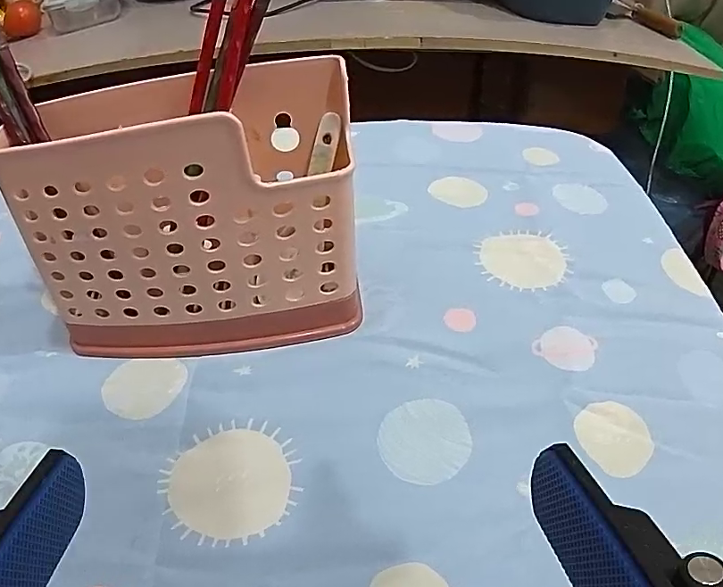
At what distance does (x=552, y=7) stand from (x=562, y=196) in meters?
0.47

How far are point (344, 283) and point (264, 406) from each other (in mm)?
80

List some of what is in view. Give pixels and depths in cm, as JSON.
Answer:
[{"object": "pale flat handle", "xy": [325, 146], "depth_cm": 29.5}]

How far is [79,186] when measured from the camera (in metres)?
0.24

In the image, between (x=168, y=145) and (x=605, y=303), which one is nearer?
(x=168, y=145)

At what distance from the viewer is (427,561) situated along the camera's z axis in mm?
223

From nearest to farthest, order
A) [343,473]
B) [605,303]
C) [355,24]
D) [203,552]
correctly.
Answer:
1. [203,552]
2. [343,473]
3. [605,303]
4. [355,24]

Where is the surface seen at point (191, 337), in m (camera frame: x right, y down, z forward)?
(-0.098, 0.026, 0.308)

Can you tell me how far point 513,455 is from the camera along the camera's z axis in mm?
261

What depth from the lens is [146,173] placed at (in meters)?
0.24

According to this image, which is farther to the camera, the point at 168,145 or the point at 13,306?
the point at 13,306

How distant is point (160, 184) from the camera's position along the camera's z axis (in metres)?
0.24

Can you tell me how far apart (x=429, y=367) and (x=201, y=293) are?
131 mm

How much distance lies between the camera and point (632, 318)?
1.078 feet

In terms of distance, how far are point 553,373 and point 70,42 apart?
83.3cm

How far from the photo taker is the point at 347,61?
0.75 metres

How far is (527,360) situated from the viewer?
305 millimetres

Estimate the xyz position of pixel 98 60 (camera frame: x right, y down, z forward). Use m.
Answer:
(-0.349, -0.320, 0.640)
